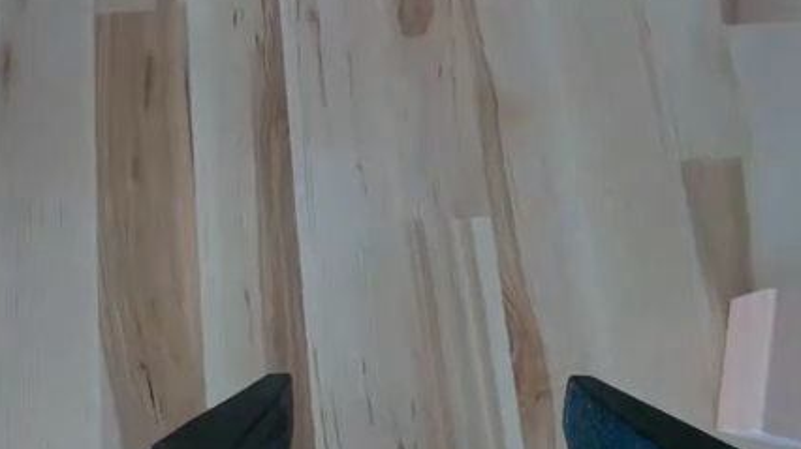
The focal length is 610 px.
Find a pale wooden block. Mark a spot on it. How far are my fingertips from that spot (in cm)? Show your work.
Where the fingertips would meet: pixel (441, 407), depth ≈ 11.0 cm
Pale wooden block: pixel (775, 399), depth ≈ 23.5 cm
Ahead = object depth - fingertip depth = 23.5 - 11.0 = 12.5 cm
Right of the fingertips ≈ 14.2 cm
Down from the fingertips ≈ 1.9 cm
Total distance = sqrt(ahead^2 + right^2 + down^2) = sqrt(12.5^2 + 14.2^2 + 1.9^2) = 19.0 cm
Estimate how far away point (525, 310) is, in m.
0.266
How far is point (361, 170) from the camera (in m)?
0.274
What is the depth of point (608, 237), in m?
0.274
